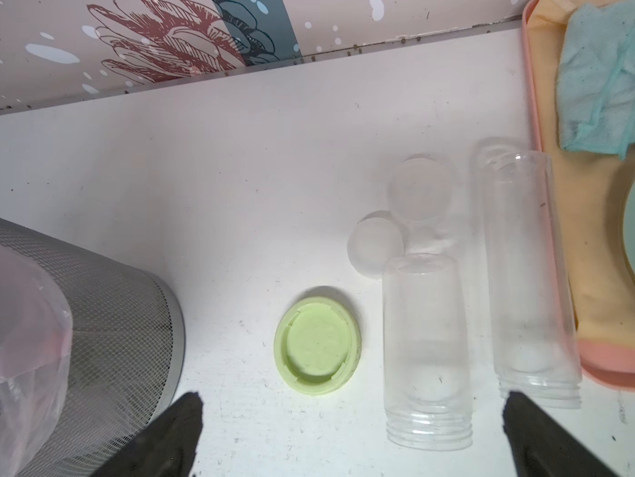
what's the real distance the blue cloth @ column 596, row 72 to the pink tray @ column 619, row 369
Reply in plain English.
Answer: It's about 254 millimetres.
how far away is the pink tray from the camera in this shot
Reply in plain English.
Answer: Maybe 234 millimetres.
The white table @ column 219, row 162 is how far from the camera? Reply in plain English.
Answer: I'd estimate 383 millimetres.
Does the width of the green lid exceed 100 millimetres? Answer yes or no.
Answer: no
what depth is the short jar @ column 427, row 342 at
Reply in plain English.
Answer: Maybe 270 millimetres.
